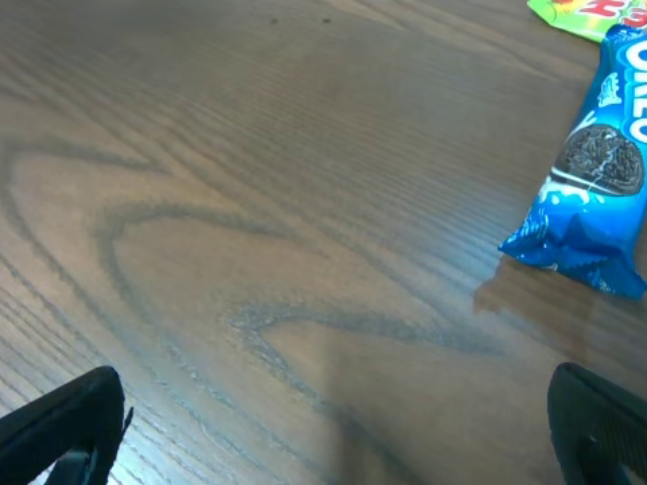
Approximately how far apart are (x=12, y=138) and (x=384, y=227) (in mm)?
234

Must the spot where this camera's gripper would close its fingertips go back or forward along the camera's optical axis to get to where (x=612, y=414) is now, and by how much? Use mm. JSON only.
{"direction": "back", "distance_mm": 22}

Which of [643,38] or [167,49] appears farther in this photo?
[167,49]

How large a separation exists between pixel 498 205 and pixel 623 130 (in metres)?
0.063

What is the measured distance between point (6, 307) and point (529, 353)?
24.3 cm

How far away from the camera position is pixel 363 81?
10.89 inches

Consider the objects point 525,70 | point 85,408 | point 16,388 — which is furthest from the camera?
point 525,70

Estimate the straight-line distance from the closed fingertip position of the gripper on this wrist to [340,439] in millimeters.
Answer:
90

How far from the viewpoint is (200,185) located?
0.242 m

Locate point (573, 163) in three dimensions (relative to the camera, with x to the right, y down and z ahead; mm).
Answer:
(109, -34, 188)

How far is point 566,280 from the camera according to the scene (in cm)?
20.2

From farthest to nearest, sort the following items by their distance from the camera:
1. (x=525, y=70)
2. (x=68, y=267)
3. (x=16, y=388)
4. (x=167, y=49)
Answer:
(x=167, y=49) → (x=525, y=70) → (x=68, y=267) → (x=16, y=388)

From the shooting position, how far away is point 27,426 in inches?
2.72

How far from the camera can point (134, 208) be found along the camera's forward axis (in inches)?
9.29

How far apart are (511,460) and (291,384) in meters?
0.091

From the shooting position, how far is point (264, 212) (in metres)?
0.230

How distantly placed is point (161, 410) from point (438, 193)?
0.168m

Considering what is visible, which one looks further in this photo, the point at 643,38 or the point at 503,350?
the point at 643,38

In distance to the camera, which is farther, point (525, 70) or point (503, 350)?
point (525, 70)

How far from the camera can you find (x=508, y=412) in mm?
175

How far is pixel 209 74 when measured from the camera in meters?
0.288

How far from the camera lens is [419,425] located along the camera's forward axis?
0.174 meters

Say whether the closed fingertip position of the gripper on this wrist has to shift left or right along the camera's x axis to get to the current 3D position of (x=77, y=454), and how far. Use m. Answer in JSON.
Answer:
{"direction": "left", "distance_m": 0.049}

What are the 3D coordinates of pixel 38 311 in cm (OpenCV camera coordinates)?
(-13.5, 3.3, 20.8)

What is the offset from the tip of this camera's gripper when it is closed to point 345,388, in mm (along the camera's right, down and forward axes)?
(8, 27, 88)

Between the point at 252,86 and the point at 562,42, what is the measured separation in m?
0.208

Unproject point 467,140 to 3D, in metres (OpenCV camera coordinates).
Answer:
(0.082, -0.058, 0.247)
